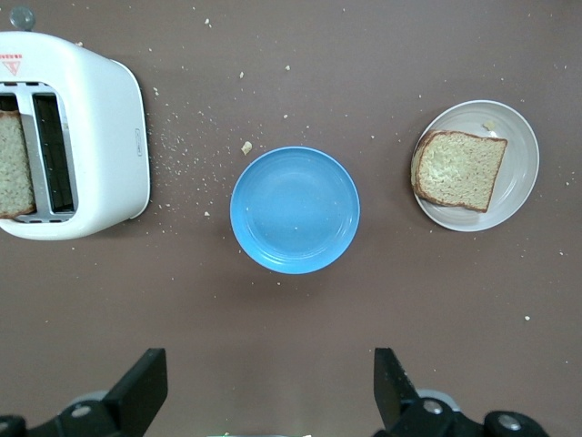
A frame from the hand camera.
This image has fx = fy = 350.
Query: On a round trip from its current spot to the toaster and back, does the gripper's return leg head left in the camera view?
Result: no
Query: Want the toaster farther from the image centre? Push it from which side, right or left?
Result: right
